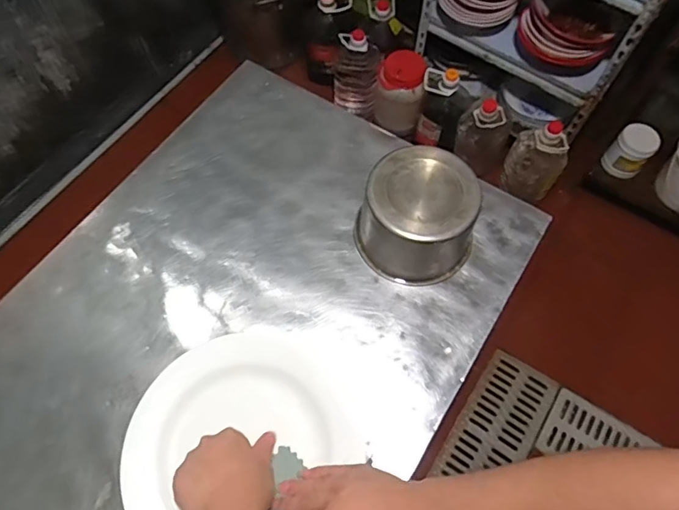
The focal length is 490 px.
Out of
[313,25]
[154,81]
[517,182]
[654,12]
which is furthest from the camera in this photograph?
[154,81]

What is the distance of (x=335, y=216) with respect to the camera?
752 mm

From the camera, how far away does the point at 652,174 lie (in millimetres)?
1559

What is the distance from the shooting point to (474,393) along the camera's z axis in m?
1.463

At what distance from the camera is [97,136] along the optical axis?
1892 millimetres

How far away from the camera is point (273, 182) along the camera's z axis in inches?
30.55

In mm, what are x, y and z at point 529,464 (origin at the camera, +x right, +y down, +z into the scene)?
(169, 186, 433)

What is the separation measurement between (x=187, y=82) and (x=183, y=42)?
168 millimetres

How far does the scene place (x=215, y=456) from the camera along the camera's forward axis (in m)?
0.477

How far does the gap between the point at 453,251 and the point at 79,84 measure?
1627 millimetres

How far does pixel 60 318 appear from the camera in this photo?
669mm

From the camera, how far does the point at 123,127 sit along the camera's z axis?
6.506ft

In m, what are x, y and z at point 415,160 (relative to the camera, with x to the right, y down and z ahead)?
(0.103, -0.128, 0.660)

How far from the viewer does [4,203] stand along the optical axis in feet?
5.704

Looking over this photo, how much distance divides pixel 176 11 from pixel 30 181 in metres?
0.853

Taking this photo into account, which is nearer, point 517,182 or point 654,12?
point 654,12

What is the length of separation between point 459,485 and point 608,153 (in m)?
1.525

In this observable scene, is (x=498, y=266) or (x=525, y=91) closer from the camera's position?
(x=498, y=266)

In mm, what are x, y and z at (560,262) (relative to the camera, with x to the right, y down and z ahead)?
(865, 28, 1907)

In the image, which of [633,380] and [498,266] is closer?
[498,266]

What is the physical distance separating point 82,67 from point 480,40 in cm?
135.8

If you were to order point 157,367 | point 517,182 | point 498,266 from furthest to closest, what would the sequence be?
point 517,182 > point 498,266 > point 157,367

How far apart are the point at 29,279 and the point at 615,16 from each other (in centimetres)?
142.6
